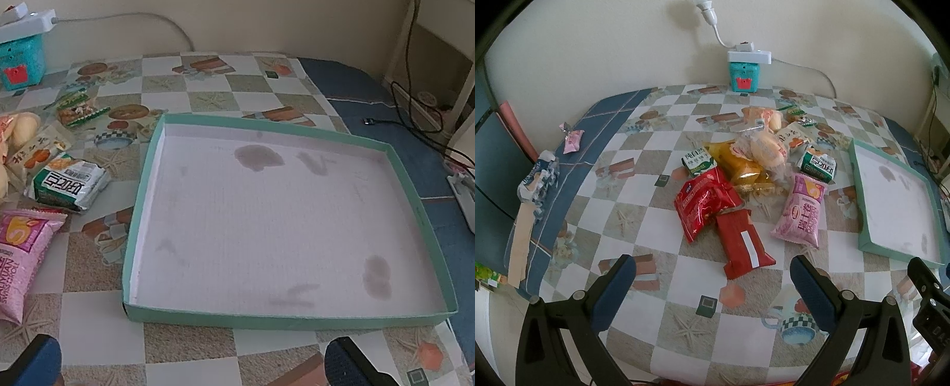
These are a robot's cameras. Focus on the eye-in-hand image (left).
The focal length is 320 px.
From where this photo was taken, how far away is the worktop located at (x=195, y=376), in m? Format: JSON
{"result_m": 0.193}

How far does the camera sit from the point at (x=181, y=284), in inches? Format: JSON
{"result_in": 9.5}

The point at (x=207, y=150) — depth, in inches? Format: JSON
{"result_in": 14.0}

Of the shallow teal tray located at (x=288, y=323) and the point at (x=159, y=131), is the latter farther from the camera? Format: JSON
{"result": true}

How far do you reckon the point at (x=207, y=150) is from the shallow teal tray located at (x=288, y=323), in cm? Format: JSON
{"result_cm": 21.1}

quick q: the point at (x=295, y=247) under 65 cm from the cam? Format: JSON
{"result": true}

